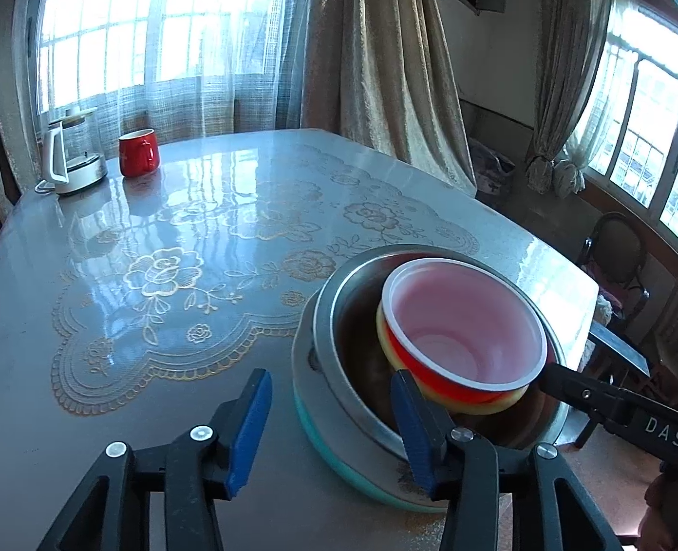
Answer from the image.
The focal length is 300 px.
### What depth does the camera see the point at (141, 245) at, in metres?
0.310

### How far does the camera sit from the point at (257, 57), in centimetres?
89.2

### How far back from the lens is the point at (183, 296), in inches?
10.1

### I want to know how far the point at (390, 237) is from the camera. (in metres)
0.401

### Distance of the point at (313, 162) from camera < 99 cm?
yes

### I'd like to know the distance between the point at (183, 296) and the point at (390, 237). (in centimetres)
27.0

